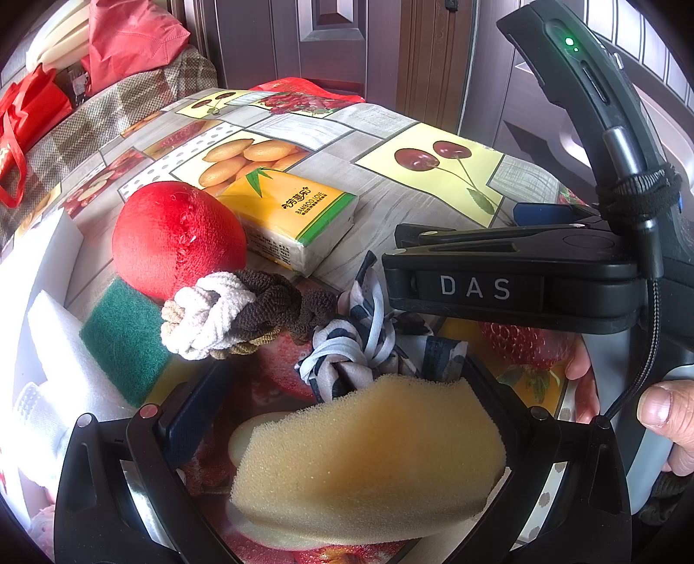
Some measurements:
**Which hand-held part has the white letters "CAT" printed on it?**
None; the black part says "DAS"

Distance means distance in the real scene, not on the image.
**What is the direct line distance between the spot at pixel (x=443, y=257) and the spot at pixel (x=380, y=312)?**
2.9cm

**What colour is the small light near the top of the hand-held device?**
The small light is green.

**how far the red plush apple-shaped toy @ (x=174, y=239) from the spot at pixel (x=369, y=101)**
62.2cm

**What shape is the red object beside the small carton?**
Round, like a ball

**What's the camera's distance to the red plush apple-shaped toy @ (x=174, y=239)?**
8.1cm

